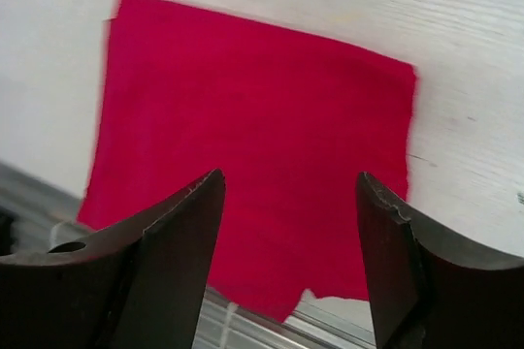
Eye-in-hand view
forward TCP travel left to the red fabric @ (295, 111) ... 4 inches
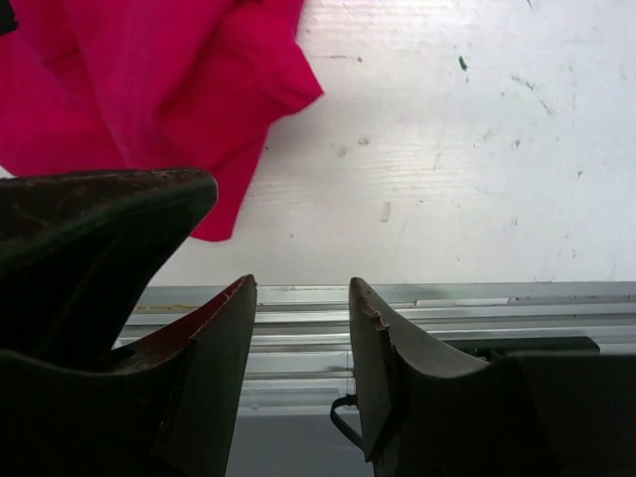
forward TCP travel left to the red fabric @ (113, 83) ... 4 inches
